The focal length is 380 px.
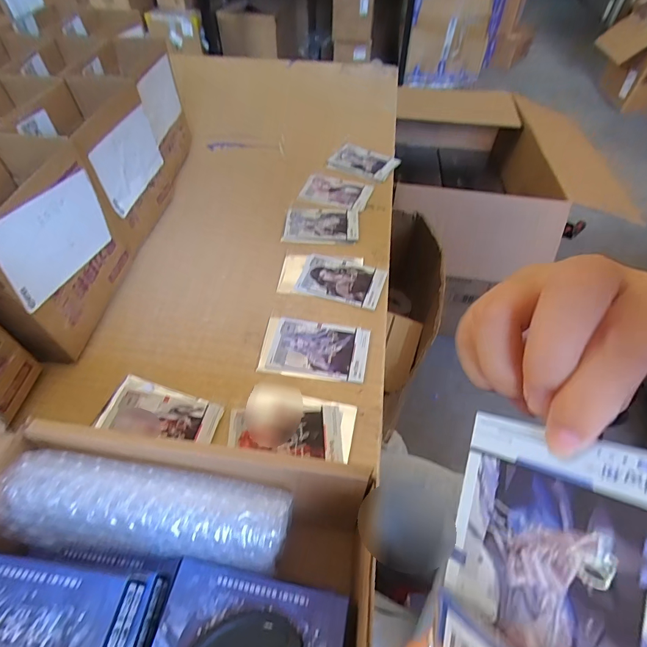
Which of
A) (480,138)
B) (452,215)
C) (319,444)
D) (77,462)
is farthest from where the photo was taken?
(480,138)

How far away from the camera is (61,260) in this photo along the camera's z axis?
349mm

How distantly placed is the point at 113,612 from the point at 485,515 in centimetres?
18.5

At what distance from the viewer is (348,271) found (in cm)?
47.0

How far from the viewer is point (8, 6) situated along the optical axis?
24.03 inches

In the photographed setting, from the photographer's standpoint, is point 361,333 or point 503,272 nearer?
point 361,333

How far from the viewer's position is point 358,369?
1.259ft

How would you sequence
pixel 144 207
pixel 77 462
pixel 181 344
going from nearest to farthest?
pixel 77 462
pixel 181 344
pixel 144 207

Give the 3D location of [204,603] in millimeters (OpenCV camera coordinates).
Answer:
(-67, 156, 215)

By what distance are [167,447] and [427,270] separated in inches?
29.27

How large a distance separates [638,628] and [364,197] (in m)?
0.54

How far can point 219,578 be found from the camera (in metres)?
0.22

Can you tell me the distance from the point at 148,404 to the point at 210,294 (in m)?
0.15

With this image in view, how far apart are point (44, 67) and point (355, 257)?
513 mm

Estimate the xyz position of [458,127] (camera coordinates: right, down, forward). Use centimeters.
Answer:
(43.5, -62.9, 123.5)

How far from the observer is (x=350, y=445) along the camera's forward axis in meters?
0.34

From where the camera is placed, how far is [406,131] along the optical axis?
1.28 meters

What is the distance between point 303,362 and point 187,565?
203mm

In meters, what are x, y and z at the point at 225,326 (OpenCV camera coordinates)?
(-0.107, 0.004, 0.420)

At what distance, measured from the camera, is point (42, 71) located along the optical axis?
1.767 ft

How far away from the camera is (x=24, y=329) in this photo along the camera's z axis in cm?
33.2

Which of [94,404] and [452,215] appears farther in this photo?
[452,215]

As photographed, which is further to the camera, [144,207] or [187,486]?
[144,207]
